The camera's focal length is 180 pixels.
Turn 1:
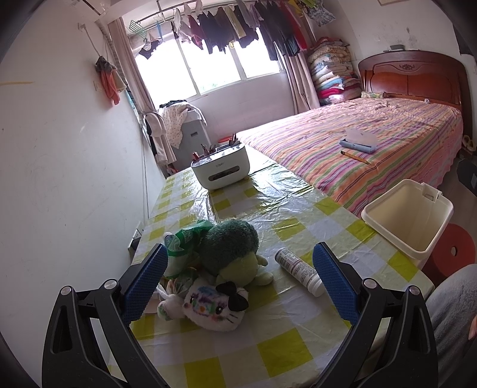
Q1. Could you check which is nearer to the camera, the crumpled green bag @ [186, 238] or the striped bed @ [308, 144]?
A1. The crumpled green bag.

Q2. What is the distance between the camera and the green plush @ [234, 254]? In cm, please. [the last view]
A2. 25.3 cm.

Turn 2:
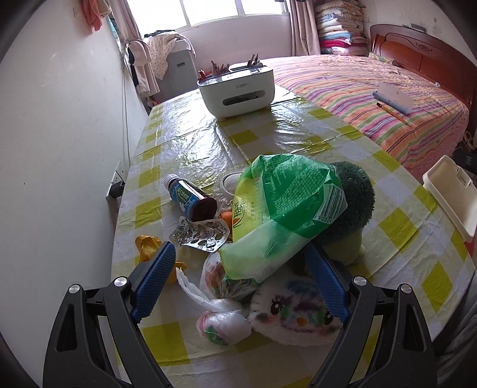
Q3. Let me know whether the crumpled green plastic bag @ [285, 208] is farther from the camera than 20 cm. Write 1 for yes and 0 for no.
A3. 0

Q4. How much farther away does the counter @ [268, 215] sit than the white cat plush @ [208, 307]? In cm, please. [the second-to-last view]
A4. 22.2 cm.

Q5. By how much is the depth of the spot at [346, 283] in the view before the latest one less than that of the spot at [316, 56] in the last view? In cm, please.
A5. 108.2 cm.

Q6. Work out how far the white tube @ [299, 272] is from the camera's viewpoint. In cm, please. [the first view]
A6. 23.9 cm.

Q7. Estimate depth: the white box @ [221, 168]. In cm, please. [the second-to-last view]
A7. 61.2 cm.

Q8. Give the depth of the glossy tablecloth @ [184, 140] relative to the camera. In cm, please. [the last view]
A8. 44.9 cm.

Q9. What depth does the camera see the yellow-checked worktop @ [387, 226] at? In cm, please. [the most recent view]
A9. 18.9 cm.

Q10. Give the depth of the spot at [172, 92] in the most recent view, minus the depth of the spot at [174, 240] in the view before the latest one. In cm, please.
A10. 148.0 cm.

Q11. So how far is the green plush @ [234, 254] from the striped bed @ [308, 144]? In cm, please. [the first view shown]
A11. 67.6 cm.

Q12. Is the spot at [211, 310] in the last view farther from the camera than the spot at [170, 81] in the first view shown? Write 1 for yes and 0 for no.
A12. 0

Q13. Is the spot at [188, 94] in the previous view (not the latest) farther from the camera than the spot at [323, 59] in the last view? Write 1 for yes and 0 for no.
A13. 1

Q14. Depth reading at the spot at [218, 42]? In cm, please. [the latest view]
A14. 187.5 cm.

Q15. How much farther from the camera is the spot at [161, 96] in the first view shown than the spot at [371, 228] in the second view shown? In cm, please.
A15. 210.0 cm.

